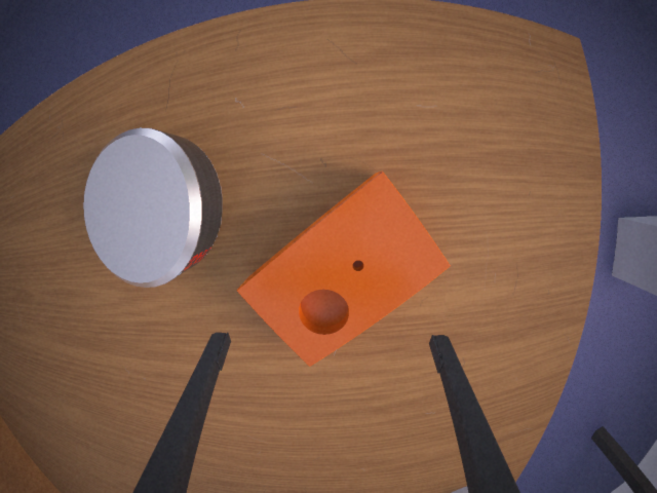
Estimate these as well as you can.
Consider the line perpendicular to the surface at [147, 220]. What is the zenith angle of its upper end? 0°
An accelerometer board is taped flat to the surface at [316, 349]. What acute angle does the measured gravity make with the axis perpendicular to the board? 0°
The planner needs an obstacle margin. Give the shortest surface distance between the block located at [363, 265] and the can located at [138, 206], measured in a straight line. 0.027 metres
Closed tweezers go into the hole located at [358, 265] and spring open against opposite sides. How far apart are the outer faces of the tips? 0.005 metres
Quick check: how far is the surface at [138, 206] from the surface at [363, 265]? 0.116 metres
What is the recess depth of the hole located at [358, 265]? 0.006 metres
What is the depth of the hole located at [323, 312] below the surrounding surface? 0.009 metres
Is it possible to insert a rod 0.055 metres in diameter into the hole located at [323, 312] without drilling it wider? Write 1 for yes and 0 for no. 0
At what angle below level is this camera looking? 78°
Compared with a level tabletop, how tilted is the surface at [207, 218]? 90°
